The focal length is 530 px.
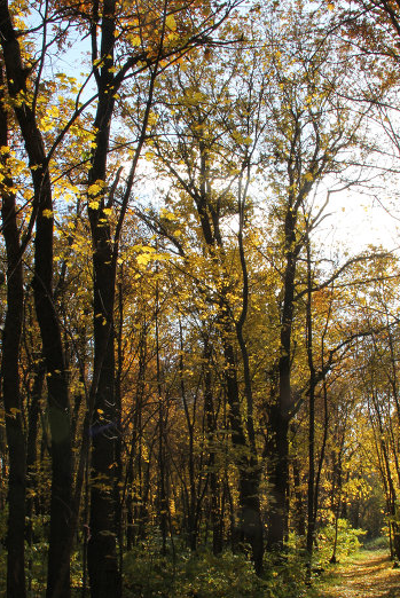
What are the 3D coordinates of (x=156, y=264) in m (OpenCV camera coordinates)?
(-1.04, -0.82, 13.13)

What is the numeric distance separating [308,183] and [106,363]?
33.1 ft

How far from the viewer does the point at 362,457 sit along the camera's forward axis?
29349mm

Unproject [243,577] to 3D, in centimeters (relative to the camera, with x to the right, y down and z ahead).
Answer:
(81, 524, 948)

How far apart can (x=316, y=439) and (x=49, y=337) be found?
69.4ft

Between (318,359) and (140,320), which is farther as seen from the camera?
(318,359)

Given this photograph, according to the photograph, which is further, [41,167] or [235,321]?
[235,321]

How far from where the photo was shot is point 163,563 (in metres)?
12.6

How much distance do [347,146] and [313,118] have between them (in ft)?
6.70

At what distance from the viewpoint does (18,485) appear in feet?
23.3

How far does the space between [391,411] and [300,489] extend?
8527 millimetres

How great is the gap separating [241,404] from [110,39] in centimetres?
902

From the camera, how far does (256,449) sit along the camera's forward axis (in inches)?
505

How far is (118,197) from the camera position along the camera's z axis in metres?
12.0

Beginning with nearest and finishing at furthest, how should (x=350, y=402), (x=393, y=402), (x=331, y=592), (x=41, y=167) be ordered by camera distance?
1. (x=41, y=167)
2. (x=331, y=592)
3. (x=393, y=402)
4. (x=350, y=402)

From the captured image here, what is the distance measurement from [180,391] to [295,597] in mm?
8873

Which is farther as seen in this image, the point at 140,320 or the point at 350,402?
the point at 350,402

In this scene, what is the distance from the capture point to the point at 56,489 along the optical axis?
275 inches

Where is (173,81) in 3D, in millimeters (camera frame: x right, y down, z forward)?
(-730, -6309, 16201)

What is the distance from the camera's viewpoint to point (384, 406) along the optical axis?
24.0 m

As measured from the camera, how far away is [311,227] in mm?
16870

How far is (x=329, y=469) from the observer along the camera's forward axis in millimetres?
28310

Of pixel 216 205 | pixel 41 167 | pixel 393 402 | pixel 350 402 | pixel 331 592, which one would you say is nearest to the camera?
pixel 41 167
